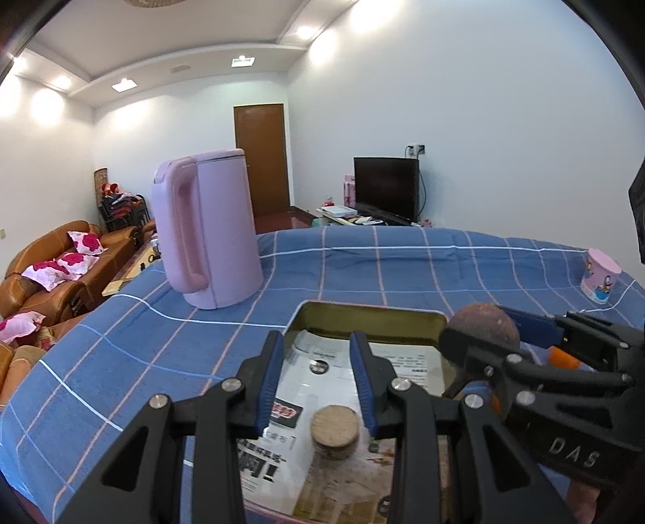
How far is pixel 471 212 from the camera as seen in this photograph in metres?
1.25

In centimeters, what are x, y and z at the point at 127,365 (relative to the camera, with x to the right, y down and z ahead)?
(-21.8, 10.4, 21.0)

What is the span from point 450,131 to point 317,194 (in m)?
2.34

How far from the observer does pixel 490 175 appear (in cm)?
103.6

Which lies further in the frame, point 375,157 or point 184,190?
point 375,157

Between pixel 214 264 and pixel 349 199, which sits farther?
pixel 349 199

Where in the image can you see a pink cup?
(600,275)

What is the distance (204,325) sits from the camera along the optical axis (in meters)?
0.29

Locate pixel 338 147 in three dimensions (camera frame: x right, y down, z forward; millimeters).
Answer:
(263, -1447, 2508)

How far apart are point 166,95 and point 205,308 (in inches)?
176.85

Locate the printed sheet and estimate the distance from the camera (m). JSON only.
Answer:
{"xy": [322, 362], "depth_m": 0.232}

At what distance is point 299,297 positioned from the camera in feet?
1.14

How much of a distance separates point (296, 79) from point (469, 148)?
3283mm

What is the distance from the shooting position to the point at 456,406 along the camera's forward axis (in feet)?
0.22

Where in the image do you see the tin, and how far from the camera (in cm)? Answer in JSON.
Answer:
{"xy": [371, 312], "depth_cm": 24.0}

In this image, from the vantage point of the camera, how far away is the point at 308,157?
3.32m

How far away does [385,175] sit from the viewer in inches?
67.22

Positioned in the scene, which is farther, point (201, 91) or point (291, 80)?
point (291, 80)

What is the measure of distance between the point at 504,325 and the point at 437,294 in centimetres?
24.5

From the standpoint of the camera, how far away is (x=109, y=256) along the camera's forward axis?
1899 millimetres
